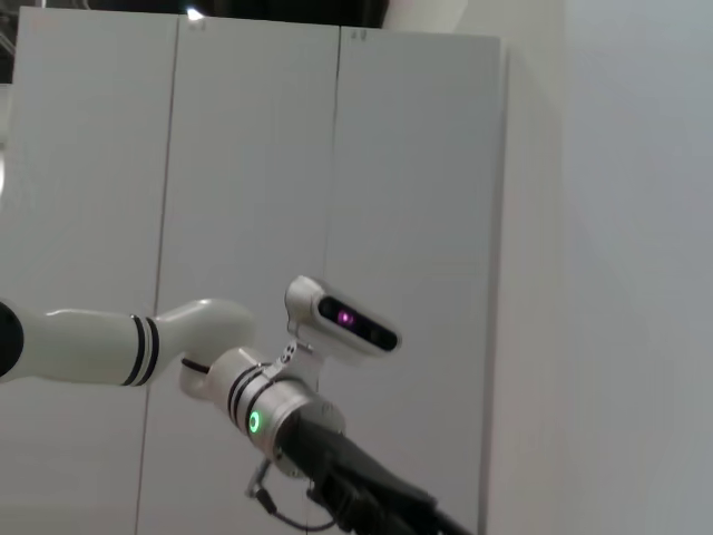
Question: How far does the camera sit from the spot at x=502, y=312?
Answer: Roughly 1.44 m.

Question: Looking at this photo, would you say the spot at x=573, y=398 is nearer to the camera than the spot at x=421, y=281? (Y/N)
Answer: Y

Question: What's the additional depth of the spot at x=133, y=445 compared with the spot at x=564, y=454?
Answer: Approximately 0.48 m.

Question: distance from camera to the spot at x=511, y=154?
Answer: I'd estimate 1.46 m.

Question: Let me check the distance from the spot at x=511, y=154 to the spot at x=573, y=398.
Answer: 0.63 m or so.

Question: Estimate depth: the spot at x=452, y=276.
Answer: Close to 1.51 m.

